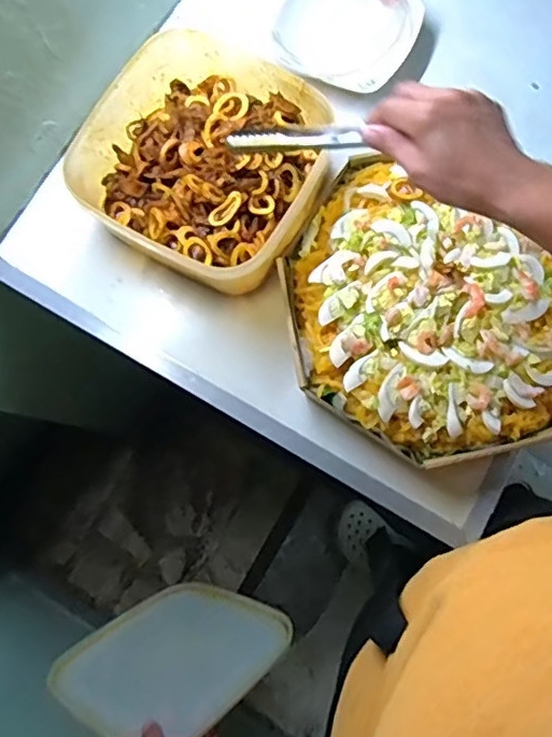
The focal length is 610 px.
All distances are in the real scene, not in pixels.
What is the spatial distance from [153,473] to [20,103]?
86.9cm

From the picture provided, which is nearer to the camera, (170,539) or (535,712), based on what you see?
(535,712)

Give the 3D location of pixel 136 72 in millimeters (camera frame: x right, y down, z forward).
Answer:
(-136, -289, 584)

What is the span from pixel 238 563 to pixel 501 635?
106.4 centimetres

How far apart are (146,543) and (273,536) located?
0.844ft

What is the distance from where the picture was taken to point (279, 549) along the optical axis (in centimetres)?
131.4

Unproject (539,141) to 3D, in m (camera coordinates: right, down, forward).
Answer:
(0.294, -0.254, 0.636)

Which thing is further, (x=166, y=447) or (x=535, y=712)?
(x=166, y=447)

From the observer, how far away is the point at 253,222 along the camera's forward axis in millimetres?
611

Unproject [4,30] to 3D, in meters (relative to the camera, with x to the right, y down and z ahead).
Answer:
(-0.227, -0.285, 0.511)

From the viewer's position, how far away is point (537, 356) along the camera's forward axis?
54.5 cm

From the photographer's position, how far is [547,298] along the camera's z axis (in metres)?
0.551

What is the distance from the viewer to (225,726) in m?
1.156

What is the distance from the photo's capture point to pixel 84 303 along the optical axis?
2.096 feet

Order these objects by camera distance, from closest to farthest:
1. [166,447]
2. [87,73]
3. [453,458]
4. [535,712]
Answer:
[535,712], [453,458], [87,73], [166,447]

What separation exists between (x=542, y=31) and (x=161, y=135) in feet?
1.541

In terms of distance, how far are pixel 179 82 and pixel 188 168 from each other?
0.105 metres

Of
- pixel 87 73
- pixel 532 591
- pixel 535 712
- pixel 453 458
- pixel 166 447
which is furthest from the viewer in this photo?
pixel 166 447

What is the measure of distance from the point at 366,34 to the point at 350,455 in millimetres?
466

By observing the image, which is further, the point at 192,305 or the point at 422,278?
the point at 192,305

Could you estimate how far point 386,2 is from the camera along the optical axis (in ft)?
2.116

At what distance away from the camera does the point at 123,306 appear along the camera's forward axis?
0.636 meters

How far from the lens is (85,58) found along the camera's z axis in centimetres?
61.0
